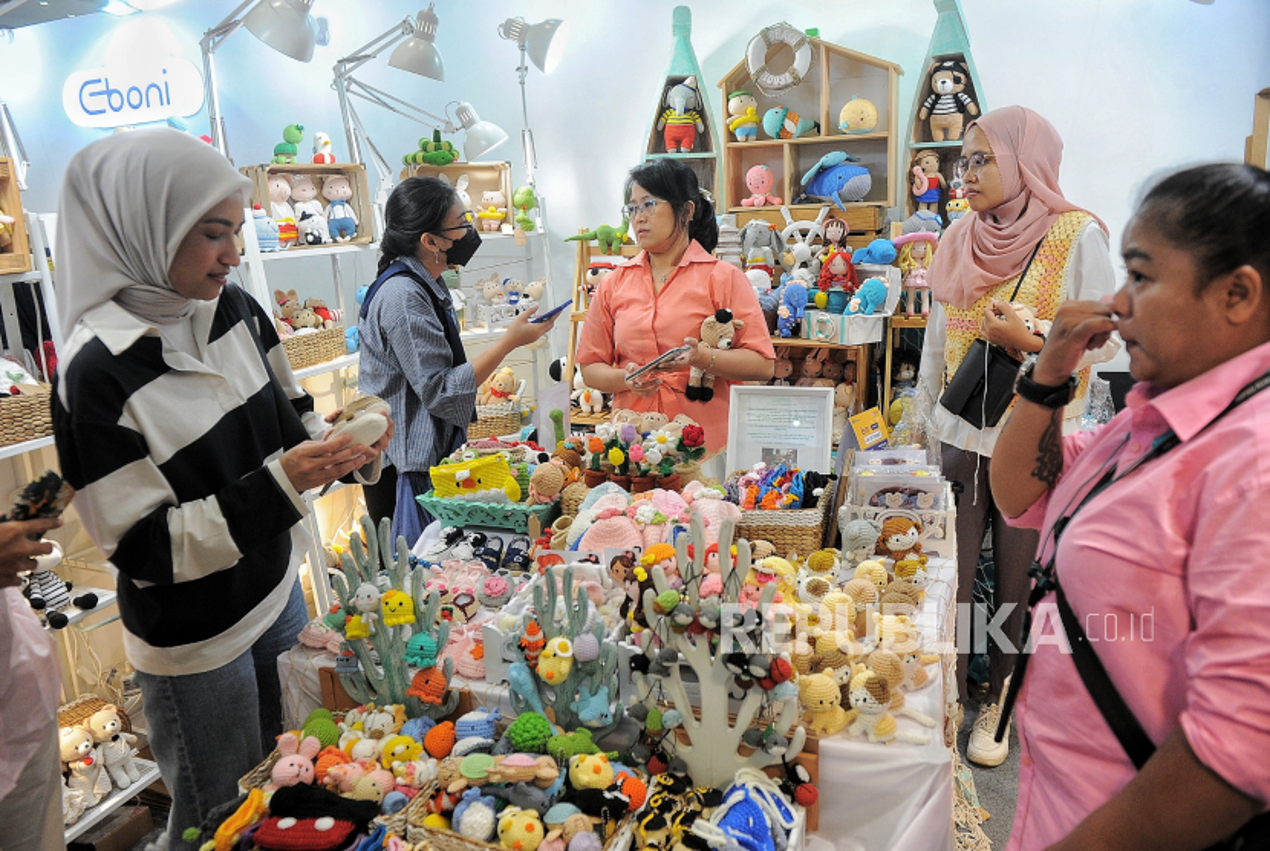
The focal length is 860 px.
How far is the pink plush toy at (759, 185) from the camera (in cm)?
452.1
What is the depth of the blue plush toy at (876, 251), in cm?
389.9
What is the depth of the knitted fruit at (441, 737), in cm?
140.9
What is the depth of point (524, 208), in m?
4.46
